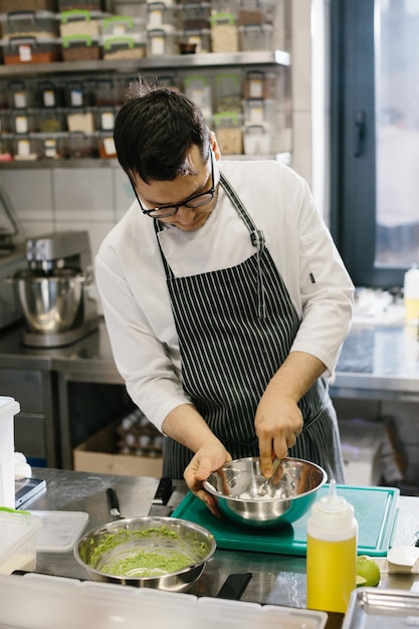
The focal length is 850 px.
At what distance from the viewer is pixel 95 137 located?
133 inches

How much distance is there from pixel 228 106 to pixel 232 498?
2.00 meters

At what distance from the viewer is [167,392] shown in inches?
73.5

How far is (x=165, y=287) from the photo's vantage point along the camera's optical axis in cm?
192

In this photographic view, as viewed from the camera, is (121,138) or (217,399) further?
(217,399)

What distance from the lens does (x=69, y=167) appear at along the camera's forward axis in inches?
129

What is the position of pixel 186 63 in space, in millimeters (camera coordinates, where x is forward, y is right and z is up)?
(3033, -82, 891)

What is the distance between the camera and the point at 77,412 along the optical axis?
3.18 m

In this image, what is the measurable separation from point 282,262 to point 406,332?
55.8 inches

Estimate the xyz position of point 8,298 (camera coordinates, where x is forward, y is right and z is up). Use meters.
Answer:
(3.47, -0.82, 0.06)

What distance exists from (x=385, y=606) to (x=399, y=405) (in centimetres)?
248

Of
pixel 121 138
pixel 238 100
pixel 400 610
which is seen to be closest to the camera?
pixel 400 610

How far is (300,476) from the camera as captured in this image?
1657mm

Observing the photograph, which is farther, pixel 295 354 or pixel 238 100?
pixel 238 100

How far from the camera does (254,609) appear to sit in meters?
1.05

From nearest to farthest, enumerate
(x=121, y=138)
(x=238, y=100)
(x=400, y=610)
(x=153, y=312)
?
(x=400, y=610), (x=121, y=138), (x=153, y=312), (x=238, y=100)

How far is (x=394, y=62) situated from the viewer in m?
3.54

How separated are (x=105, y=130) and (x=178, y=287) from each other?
1608mm

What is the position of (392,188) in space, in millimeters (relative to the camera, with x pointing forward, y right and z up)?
(3641, 780, 538)

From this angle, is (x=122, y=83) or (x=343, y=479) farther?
(x=122, y=83)

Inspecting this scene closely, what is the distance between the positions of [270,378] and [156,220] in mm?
440

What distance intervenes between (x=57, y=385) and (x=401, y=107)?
5.96 feet

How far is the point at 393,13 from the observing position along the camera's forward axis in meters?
3.49
